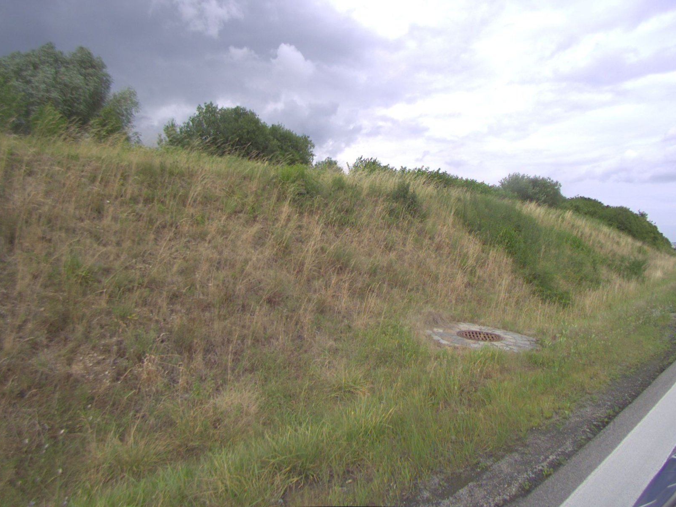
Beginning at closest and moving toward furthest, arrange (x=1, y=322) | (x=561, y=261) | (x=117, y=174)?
(x=1, y=322)
(x=117, y=174)
(x=561, y=261)

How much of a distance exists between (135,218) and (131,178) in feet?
5.01

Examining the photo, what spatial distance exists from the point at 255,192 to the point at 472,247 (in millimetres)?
6991

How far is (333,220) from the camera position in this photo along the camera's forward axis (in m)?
10.5

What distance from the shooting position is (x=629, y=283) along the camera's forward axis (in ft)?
62.9

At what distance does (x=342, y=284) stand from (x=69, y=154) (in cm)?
577

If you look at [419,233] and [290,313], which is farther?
[419,233]

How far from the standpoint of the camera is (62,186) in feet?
22.8

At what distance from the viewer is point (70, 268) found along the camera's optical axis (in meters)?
5.57

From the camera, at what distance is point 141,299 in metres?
5.84

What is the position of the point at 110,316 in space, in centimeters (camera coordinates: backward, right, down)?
(-548, -292, 78)

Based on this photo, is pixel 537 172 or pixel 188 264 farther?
pixel 537 172

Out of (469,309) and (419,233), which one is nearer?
(469,309)

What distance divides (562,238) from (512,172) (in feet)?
127

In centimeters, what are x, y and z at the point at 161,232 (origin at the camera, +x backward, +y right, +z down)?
(-724, -302, -35)

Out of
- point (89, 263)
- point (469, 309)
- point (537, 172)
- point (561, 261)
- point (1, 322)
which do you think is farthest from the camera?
point (537, 172)

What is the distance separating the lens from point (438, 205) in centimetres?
1578

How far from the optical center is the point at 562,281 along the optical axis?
1259 centimetres

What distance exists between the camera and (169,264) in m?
6.66

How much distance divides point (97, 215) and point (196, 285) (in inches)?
82.7

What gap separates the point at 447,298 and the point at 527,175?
52.1 m

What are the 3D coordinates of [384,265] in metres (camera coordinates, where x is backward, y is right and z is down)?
(-9.66, 1.09, 0.28)

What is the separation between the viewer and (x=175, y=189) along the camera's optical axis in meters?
8.34
